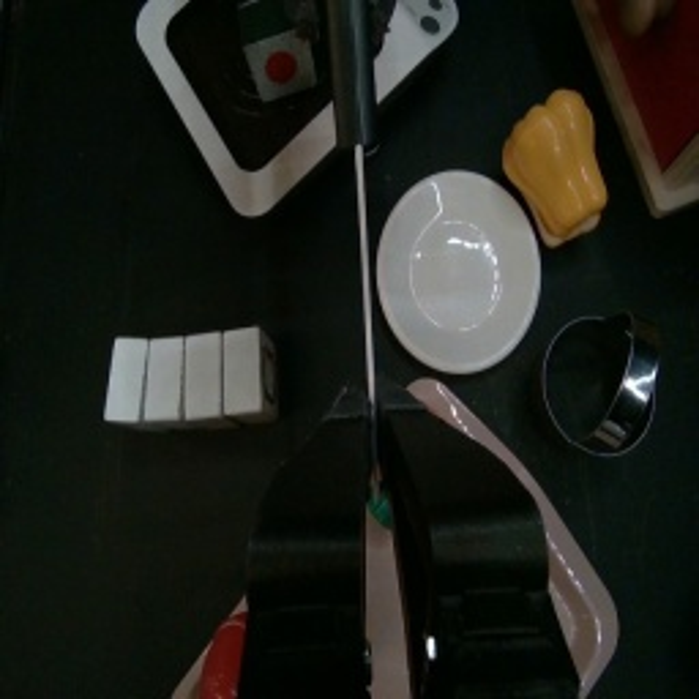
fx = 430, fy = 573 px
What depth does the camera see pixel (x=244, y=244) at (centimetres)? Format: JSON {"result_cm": 29.8}
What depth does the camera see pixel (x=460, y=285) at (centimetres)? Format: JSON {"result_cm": 27.2}
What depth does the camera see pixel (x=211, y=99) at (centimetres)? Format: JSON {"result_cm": 28.9}
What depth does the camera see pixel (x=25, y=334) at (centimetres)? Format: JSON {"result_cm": 30.4}
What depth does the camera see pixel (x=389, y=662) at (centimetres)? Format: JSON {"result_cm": 24.2}
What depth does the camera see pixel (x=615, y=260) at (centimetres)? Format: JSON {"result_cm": 26.9}
